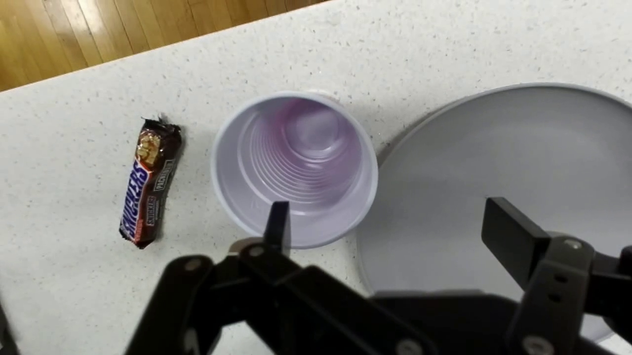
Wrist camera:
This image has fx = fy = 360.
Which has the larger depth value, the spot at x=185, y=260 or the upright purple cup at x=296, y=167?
The upright purple cup at x=296, y=167.
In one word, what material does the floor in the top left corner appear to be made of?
Wood
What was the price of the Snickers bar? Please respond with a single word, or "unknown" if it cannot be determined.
Unknown
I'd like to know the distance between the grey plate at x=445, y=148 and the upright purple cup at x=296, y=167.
12.4 centimeters.
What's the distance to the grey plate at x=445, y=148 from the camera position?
29.8 centimeters.
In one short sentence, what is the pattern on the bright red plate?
The plate is grey rather than bright red, and it appears plain.
